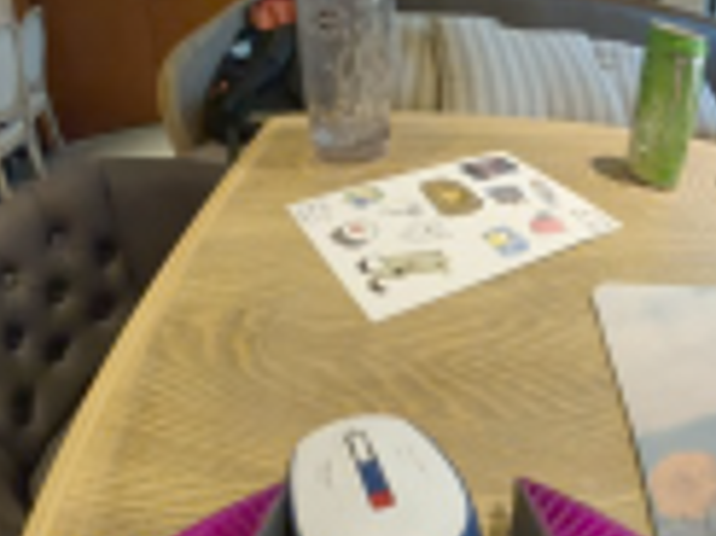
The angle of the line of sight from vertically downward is 54 deg.
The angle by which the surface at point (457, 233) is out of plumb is 89 deg.
